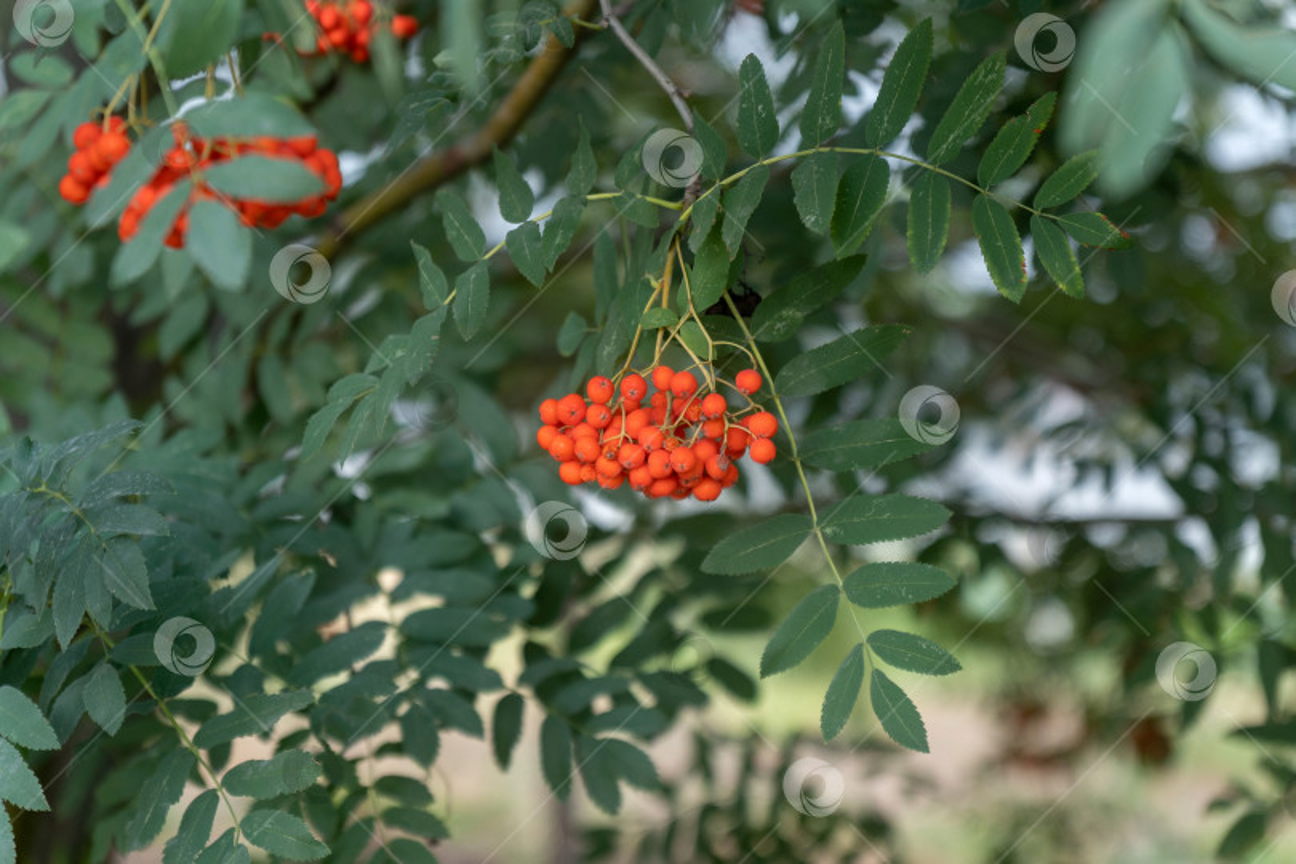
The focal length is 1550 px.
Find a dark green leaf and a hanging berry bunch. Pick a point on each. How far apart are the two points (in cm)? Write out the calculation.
Dark green leaf: at (882, 519), depth ≈ 51.6 cm
Hanging berry bunch: at (658, 436), depth ≈ 49.9 cm
Offset in the image plane ≈ 8.0 cm
Depth offset = 51.6 - 49.9 = 1.7 cm
Straight-line distance = sqrt(offset in the image plane^2 + depth offset^2) = sqrt(8.0^2 + 1.7^2) = 8.2 cm
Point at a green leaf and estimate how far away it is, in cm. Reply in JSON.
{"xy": [839, 360], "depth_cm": 53.2}
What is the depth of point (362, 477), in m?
0.71
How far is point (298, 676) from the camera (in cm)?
58.9
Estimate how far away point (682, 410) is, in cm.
50.7
